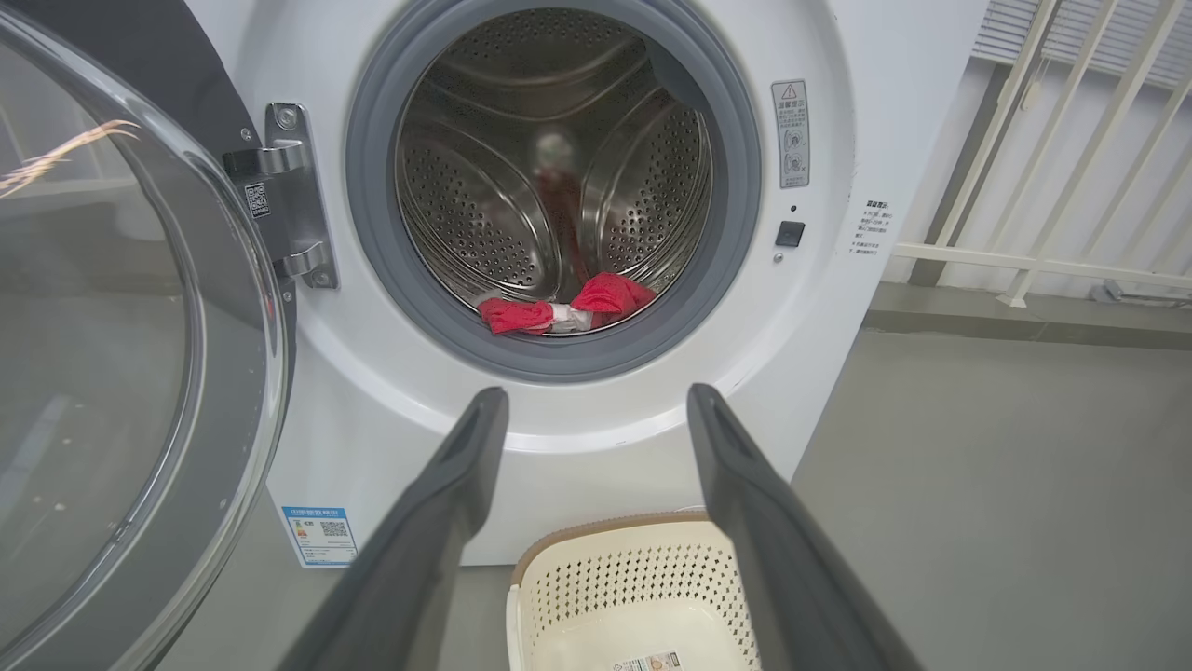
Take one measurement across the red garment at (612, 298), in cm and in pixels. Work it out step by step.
Real size: about 5.9 cm
Endpoints: (593, 278), (628, 315)
Size in pixels = sqrt((628 - 593)^2 + (315 - 278)^2) = 51 px
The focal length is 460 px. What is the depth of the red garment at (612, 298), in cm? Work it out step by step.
Depth = focal length * real size / size in pixels = 460 * 5.9 / 51 = 53.2 cm
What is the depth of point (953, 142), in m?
1.477
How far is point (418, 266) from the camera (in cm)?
42.8
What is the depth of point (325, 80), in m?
0.323
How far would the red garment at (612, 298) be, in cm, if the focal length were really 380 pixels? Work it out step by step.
Depth = focal length * real size / size in pixels = 380 * 5.9 / 51 = 44.0 cm
